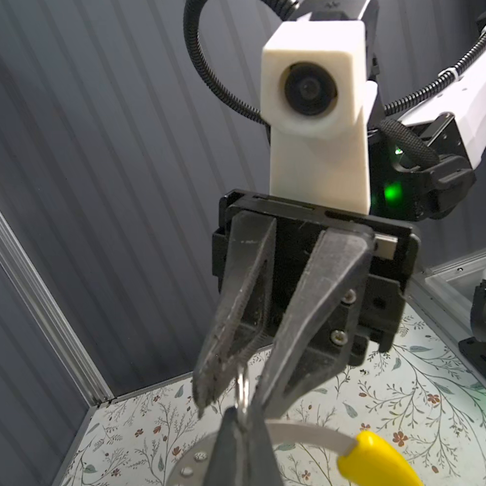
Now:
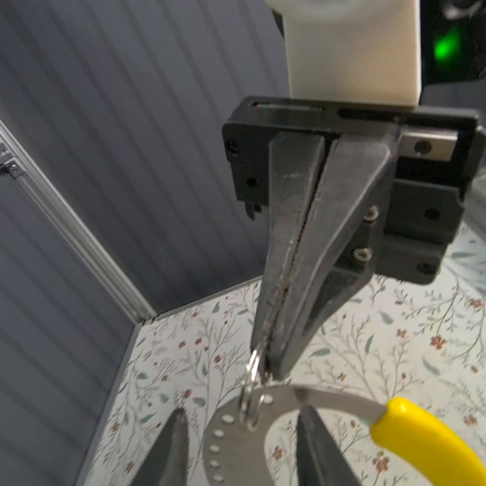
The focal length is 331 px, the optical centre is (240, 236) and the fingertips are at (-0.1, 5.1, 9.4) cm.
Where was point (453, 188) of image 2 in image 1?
[395, 282]
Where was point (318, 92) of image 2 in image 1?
[292, 193]
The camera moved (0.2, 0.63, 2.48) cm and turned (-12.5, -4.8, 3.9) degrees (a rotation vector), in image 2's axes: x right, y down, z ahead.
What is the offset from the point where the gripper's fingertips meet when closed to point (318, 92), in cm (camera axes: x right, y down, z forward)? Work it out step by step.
Same point in image 1: (292, 193)
Lens distortion: small, but non-square pixels can throw off triangulation
Depth ≈ 14.1 cm
Right of the camera ≈ 3.3 cm
Down from the camera ≈ -5.8 cm
Offset = (right, down, depth) - fingertips = (3.3, -5.8, 14.1) - (-0.1, 5.1, 9.4) = (3.4, -10.9, 4.7) cm
If I closed now, would that point be between the fingertips? no
